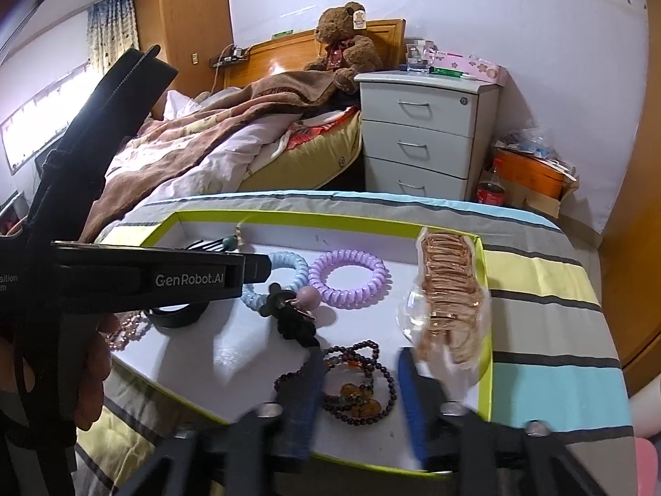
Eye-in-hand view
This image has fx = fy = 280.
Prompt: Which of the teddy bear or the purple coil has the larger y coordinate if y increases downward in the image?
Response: the purple coil

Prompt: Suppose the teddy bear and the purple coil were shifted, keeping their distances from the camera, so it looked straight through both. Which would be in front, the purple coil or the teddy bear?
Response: the purple coil

